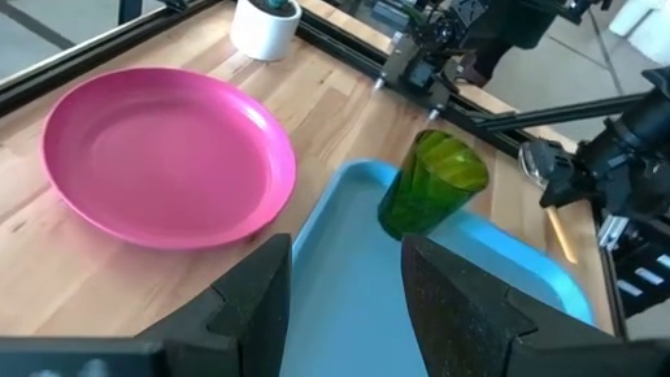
What distance is the spot at (474, 191) from the camera at?
(1) 731mm
(2) 436mm
(2) 436mm

what is distance of the spot at (246, 129) to the camera
(1) 1080mm
(2) 513mm
(3) 244mm
(4) 116mm
(2) 513mm

Estimate how far from the lens the spot at (484, 226) is.
(1) 337mm
(2) 203mm
(3) 933mm
(4) 561mm
(4) 561mm

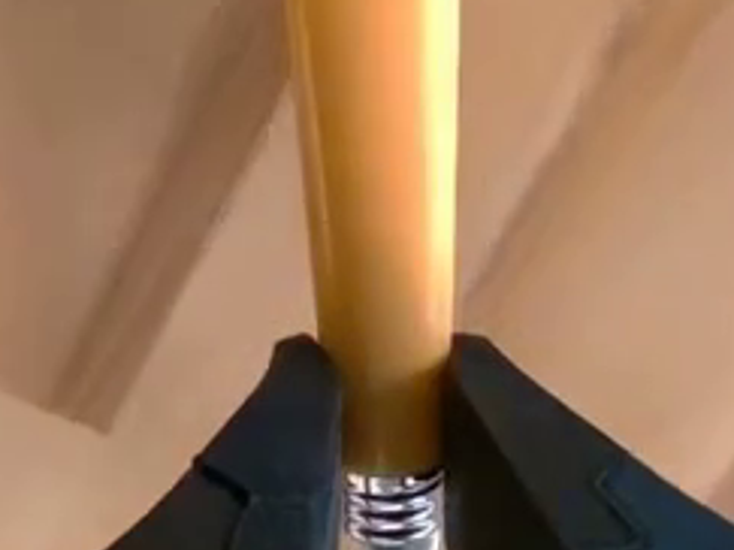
What distance is the handle at (363, 28) from the camera at?
(1) 35mm
(2) 76mm
(3) 16mm
(2) 76mm

what is distance of the spot at (46, 539) to the camera
(1) 20mm
(2) 168mm
(3) 82mm
(4) 40mm
(2) 168mm

Estimate how far from the lens the spot at (152, 482) is.
(1) 45mm
(2) 86mm
(3) 163mm
(4) 311mm
(3) 163mm

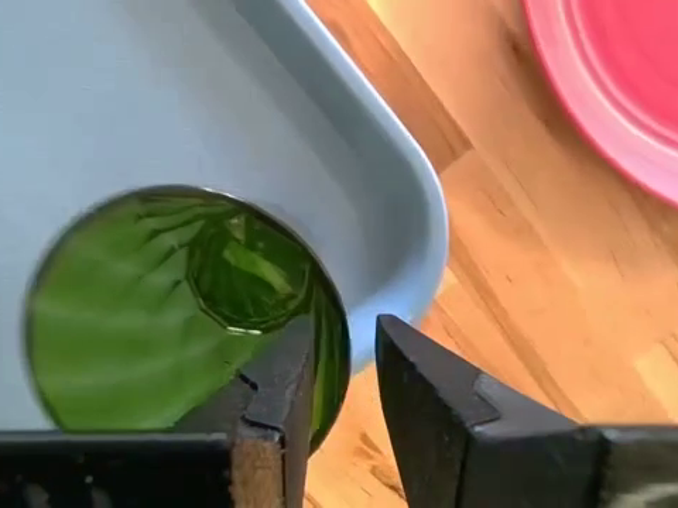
What distance is the grey-blue tray at (57, 115) from the camera at?
(1) 939mm
(2) 576mm
(3) 217mm
(4) 353mm
(3) 217mm

what is distance of the spot at (240, 385) to the camera
(1) 68mm
(2) 123mm
(1) 68mm

Estimate how far from the lens the spot at (400, 185) is.
(1) 217mm
(2) 394mm
(1) 217mm

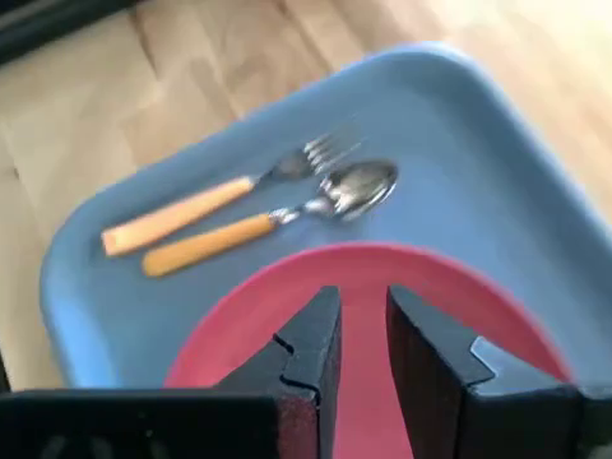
What distance is the fork at (245, 185) from the camera at?
(1) 309mm
(2) 557mm
(1) 309mm

what is distance of the spot at (587, 324) to the camera
(1) 416mm
(2) 169mm
(3) 108mm
(4) 265mm
(4) 265mm

Estimate how far from the lens the spot at (130, 309) is.
(1) 299mm
(2) 436mm
(1) 299mm

